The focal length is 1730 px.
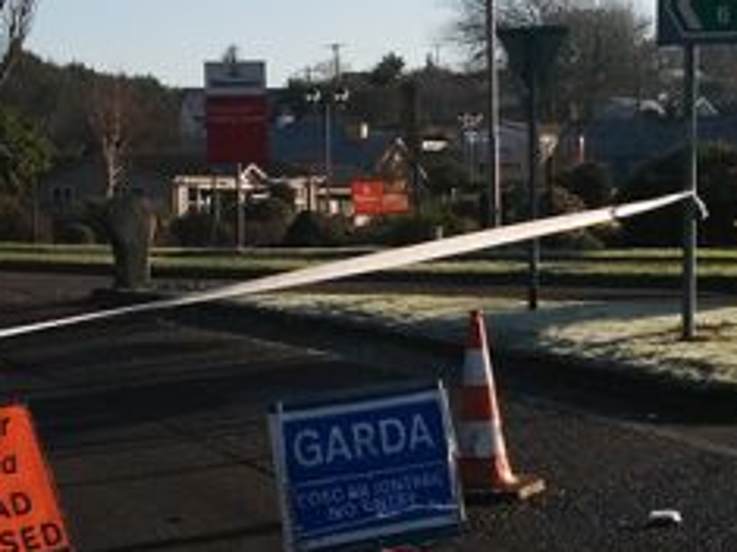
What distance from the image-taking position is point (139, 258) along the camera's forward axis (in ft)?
75.4

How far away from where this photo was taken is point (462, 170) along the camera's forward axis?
208 ft

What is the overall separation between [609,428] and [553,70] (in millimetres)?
6227

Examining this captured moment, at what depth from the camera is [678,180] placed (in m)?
36.1

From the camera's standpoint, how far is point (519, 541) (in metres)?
7.73

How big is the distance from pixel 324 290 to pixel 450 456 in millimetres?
14881

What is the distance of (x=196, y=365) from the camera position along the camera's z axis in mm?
14989

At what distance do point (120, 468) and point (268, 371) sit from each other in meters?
4.51

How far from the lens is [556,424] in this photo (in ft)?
36.1

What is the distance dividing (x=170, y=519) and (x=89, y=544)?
58 cm

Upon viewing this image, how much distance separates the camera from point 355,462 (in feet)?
23.9

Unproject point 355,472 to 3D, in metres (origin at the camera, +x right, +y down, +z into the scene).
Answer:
(-0.05, 0.83, 7.30)

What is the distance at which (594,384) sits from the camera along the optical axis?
41.3ft

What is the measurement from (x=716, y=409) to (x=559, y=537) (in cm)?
359

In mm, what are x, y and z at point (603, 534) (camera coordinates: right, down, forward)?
(1067, 1172, 7785)

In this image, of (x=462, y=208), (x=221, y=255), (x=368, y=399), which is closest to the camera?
(x=368, y=399)

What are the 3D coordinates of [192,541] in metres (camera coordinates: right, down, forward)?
(-0.80, 1.21, 7.91)

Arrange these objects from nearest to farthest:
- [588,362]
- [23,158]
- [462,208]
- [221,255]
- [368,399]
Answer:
[368,399], [588,362], [221,255], [462,208], [23,158]

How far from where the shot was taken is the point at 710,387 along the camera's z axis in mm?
11189

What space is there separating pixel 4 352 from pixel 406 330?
13.6 feet

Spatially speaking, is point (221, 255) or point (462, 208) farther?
point (462, 208)

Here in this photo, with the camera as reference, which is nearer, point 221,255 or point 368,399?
point 368,399

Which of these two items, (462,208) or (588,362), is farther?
(462,208)
